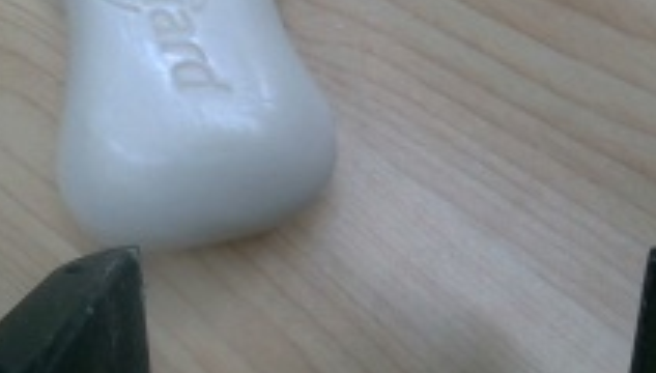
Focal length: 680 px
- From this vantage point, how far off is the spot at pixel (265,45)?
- 4.8 inches.
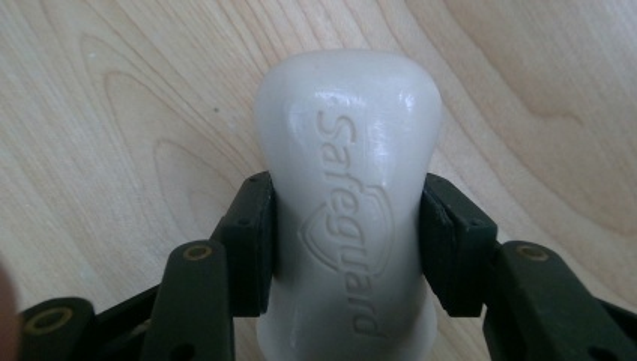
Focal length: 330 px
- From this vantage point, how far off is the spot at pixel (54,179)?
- 4.6 inches.
